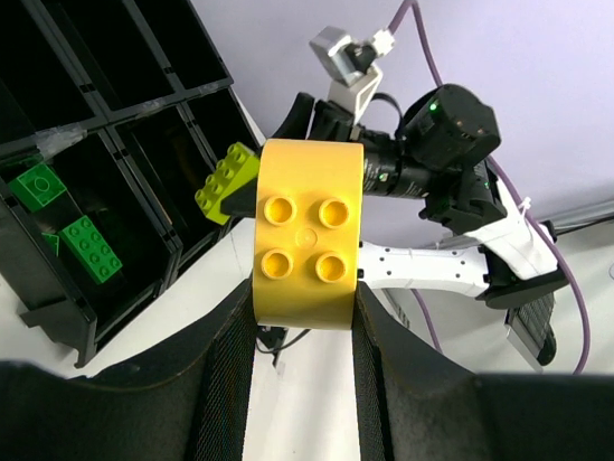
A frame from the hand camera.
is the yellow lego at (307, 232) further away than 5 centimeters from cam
Yes.

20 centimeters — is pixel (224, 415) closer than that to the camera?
Yes.

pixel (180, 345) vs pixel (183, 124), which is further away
Pixel (183, 124).

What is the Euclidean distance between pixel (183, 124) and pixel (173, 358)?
46.5 centimeters.

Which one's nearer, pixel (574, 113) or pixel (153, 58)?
Pixel (153, 58).

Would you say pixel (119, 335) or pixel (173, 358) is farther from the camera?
Pixel (119, 335).

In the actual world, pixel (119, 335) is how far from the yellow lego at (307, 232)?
38.9 centimeters.

